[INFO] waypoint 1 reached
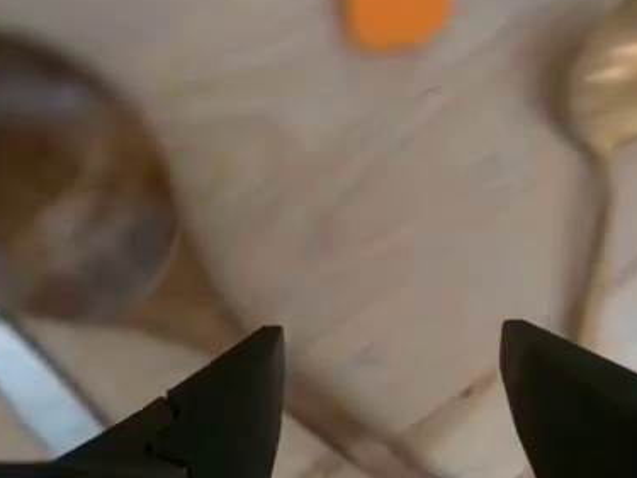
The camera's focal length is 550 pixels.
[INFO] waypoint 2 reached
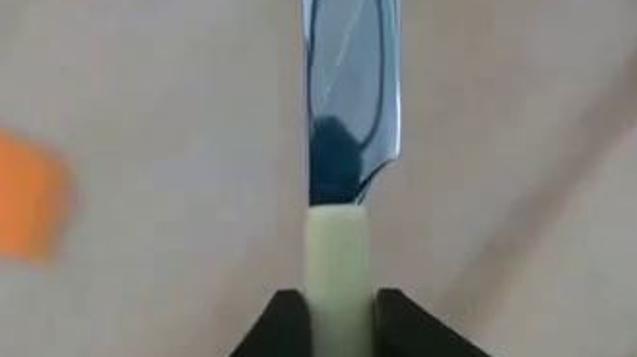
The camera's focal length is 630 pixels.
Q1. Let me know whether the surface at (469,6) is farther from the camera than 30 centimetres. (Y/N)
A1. N

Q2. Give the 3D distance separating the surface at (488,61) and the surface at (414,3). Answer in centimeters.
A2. 2.7 centimetres

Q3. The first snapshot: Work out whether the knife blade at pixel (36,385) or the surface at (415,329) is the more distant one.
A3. the surface at (415,329)

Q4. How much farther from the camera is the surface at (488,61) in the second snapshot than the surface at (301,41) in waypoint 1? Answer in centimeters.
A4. 4.4 centimetres

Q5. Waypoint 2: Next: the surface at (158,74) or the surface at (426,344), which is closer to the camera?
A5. the surface at (426,344)

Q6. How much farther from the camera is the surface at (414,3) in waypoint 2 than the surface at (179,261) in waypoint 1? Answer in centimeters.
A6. 4.0 centimetres

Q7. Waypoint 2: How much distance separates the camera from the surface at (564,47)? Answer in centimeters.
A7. 18.5 centimetres

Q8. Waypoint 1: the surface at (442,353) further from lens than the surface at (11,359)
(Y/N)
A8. Y

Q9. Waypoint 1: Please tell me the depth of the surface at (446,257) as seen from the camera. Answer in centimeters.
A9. 16.5 centimetres

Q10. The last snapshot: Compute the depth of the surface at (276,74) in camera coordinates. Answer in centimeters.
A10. 17.9 centimetres

